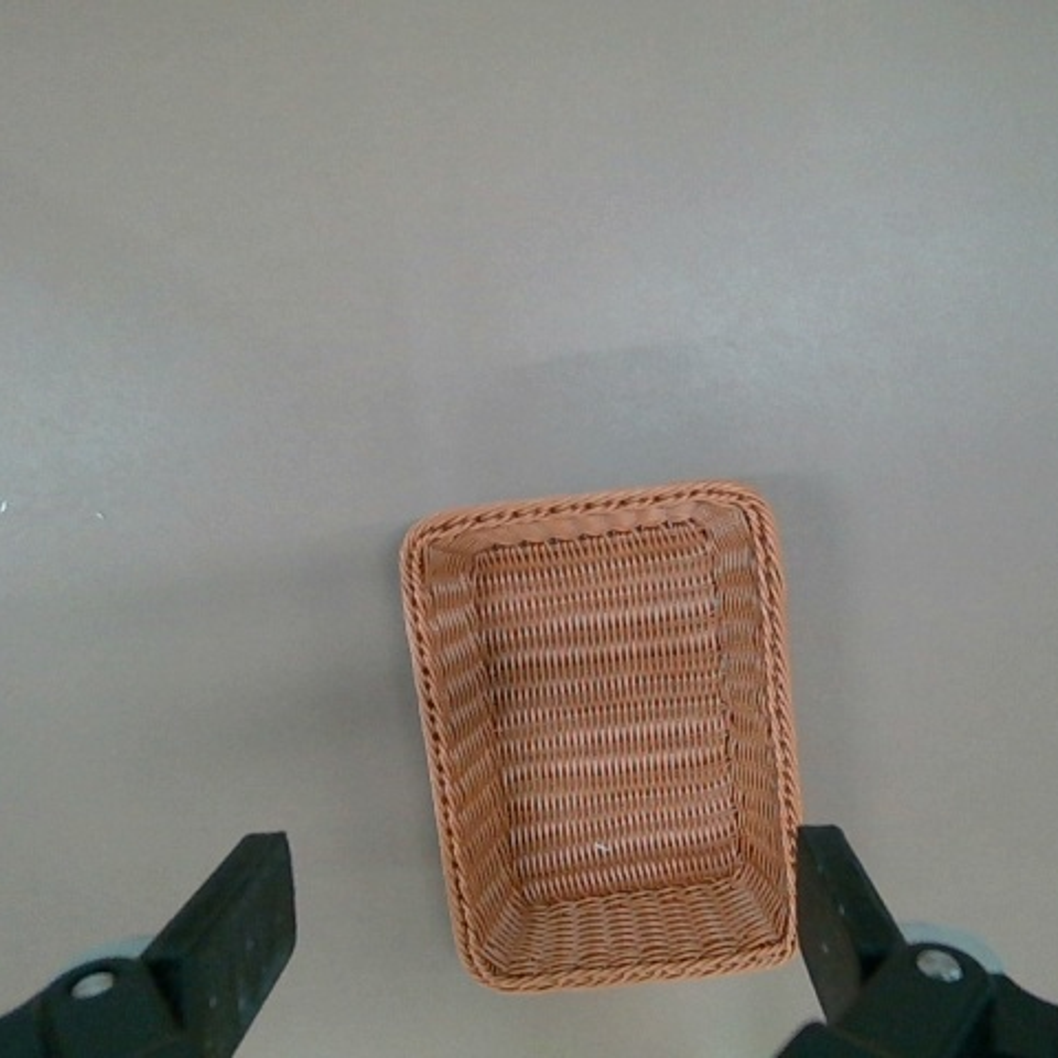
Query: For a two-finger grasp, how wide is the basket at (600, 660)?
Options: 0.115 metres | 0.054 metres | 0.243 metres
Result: 0.243 metres
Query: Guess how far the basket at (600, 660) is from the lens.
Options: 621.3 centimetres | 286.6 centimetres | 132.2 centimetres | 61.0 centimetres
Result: 61.0 centimetres
